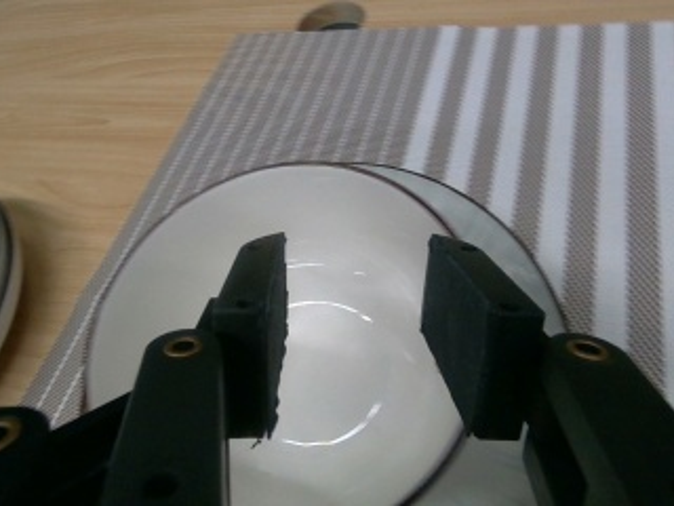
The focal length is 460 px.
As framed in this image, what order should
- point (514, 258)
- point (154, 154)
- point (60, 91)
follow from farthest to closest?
point (60, 91) > point (154, 154) > point (514, 258)

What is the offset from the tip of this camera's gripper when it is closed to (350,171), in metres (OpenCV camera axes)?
(0.002, -0.032, 0.034)

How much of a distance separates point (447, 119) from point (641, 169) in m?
0.094

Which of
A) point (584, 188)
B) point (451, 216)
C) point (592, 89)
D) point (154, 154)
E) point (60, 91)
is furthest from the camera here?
point (60, 91)

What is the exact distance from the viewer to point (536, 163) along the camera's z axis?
0.743ft

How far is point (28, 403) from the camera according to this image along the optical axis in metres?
0.211

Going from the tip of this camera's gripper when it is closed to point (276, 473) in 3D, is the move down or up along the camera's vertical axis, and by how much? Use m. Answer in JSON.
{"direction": "down", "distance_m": 0.075}

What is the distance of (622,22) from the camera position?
26.5 centimetres

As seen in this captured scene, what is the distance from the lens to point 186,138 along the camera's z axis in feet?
0.950

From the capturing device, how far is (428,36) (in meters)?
0.293

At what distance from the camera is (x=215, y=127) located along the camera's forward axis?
0.289 metres

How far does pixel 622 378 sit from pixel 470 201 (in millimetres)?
125

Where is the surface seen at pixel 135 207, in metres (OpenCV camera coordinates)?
(-0.120, -0.027, 0.266)

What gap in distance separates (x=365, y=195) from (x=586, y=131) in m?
0.146

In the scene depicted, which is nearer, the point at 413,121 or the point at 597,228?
the point at 597,228

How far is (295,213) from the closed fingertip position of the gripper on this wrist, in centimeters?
5.7

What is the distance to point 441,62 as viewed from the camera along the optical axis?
0.914ft

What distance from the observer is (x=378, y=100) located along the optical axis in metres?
0.272

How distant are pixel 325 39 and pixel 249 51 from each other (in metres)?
0.056

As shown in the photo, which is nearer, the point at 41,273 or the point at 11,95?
the point at 41,273

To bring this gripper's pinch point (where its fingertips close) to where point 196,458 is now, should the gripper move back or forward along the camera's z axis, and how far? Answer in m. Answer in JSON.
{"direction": "back", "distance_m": 0.063}

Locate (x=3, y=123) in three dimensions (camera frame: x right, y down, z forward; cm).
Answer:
(-26.5, -10.3, 34.7)

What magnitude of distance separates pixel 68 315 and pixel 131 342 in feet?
0.399

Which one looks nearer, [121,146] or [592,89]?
[592,89]

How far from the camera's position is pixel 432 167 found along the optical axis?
0.237 meters

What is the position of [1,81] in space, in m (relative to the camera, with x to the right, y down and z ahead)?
(-0.295, -0.151, 0.382)
